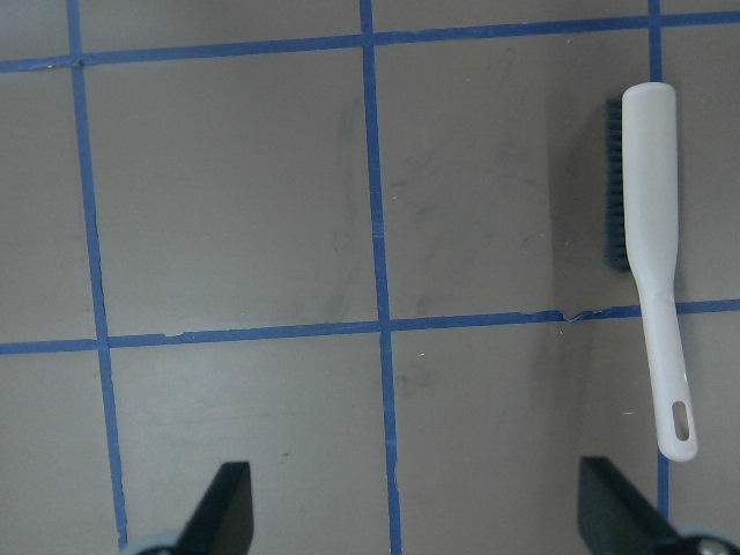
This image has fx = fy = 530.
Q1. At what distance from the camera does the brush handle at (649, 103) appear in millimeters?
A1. 392mm

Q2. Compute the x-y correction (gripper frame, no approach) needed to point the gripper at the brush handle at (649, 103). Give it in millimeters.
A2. Right by 190mm and up by 164mm

